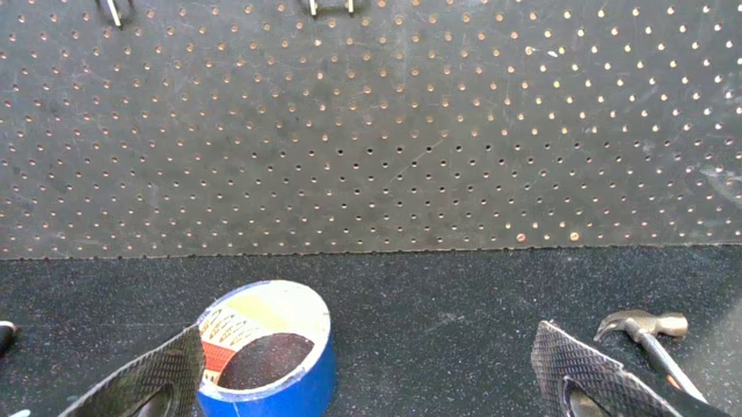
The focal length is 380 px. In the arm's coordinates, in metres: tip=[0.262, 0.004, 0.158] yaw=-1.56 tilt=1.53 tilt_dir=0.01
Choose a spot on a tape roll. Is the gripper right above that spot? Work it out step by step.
Tape roll: pixel (267, 346)
Spot straight below the gripper: below the image
Error right in the image ~ -0.084 m
Error up in the image ~ 0.119 m
Image right, in the arm's axes = (cos(yaw), sin(yaw)) = (cos(-1.56), sin(-1.56)) = (0.011, -1.000)
Image up, in the arm's axes = (-sin(yaw), cos(yaw)) = (1.000, 0.011)
Move = error right * image right + error up * image up = -0.084 * (0.011, -1.000) + 0.119 * (1.000, 0.011) = (0.118, 0.085) m
New position = tip + move = (0.262, 0.004) + (0.118, 0.085) = (0.380, 0.089) m
Distance to move = sqrt(0.118**2 + 0.085**2) = 0.145 m
Lined up (within 0.02 m)? 0.145 >= 0.02, so no
